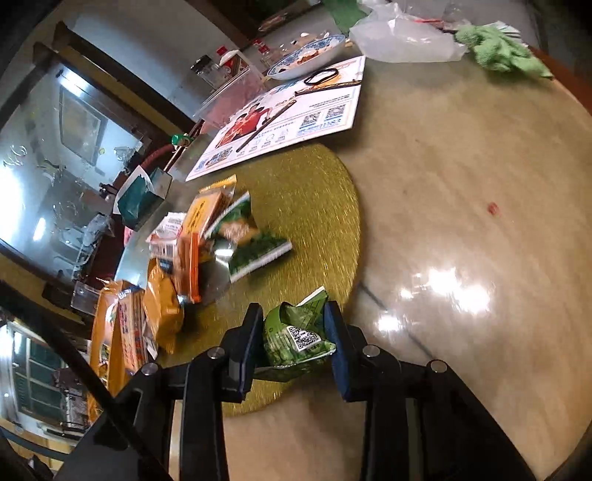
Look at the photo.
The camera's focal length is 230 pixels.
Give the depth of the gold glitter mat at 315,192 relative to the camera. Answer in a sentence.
It's roughly 181 mm from the lens.
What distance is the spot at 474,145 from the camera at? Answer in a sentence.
The depth is 126 mm.
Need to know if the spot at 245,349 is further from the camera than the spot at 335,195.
no
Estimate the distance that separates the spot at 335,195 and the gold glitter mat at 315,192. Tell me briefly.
Somewhere around 20 mm.
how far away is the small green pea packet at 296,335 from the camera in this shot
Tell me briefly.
About 98 mm.
